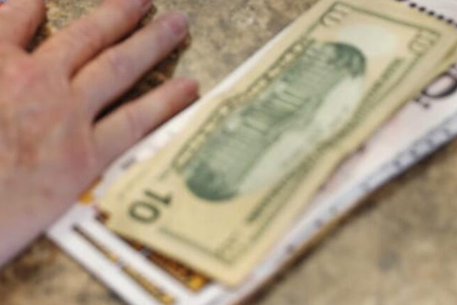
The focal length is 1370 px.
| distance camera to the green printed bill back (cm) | 57.7 |
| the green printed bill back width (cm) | 5.5 |
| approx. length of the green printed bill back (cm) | 15.1 |
